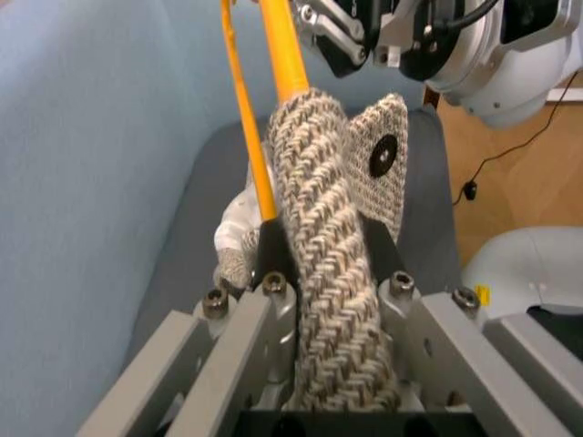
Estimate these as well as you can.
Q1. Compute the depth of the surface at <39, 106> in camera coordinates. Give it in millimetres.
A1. 432 mm

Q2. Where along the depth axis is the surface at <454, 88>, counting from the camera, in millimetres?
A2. 288 mm

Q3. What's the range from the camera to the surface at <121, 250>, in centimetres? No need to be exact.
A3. 56 cm

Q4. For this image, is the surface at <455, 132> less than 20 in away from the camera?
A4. nope

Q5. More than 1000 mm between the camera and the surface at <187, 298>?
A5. nope

